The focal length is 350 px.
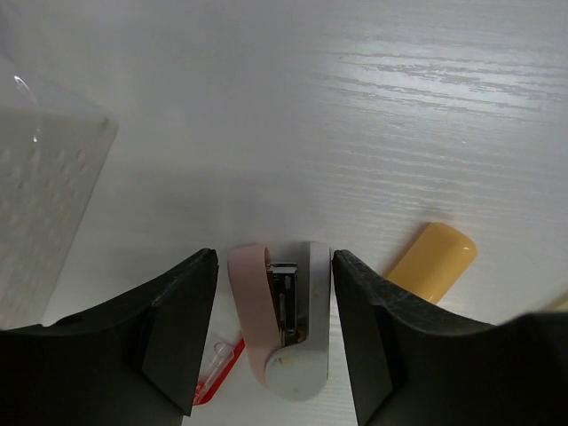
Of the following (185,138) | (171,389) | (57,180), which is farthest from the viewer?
(185,138)

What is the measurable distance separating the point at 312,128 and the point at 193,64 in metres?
0.057

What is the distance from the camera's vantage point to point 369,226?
0.509 feet

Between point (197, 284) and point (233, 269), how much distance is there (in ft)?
0.064

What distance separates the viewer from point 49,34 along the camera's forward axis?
0.145 m

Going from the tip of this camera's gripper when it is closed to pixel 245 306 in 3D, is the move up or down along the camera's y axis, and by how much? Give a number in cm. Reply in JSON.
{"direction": "down", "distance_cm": 1.9}

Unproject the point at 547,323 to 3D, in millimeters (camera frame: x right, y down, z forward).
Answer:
(25, 10, 33)

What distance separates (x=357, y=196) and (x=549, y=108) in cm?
8.7

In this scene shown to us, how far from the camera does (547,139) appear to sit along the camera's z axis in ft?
0.476

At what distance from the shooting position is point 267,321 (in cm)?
13.8

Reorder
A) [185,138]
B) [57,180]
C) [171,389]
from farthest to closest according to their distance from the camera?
[185,138], [57,180], [171,389]

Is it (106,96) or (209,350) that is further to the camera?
(209,350)

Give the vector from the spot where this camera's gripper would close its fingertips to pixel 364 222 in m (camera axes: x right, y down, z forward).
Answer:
(0.040, -0.014, 0.005)

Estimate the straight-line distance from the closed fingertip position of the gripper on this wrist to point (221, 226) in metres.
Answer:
0.028

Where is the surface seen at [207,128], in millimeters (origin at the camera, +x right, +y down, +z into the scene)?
(-34, -39, 150)

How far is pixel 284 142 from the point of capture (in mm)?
150

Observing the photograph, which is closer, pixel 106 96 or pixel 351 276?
pixel 351 276

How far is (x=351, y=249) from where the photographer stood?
0.516 ft

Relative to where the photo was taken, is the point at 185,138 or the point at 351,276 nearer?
the point at 351,276

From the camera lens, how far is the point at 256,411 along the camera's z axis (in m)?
0.176

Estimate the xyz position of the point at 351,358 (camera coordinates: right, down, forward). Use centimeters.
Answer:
(2.1, 4.5, 11.1)

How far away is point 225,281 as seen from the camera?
16.3 cm

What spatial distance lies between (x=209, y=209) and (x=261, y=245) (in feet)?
0.100

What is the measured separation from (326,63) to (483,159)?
0.078 meters

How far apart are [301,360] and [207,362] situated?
0.187 feet

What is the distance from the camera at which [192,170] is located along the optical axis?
0.504 ft

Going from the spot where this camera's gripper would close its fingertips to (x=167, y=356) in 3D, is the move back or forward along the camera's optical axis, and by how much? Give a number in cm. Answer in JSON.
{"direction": "back", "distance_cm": 5.7}
